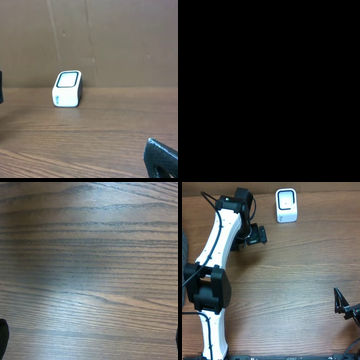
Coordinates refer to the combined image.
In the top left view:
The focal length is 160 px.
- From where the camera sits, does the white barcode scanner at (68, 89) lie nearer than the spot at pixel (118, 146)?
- No.
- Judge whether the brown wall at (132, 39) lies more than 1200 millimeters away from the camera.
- No.
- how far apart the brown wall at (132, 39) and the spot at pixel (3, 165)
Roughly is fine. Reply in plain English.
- Measured point to point, the brown wall at (132, 39) and the spot at pixel (3, 165) are 532 millimeters apart.
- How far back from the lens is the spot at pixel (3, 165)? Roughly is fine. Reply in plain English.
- The camera depth at the spot at pixel (3, 165) is 334 millimeters.
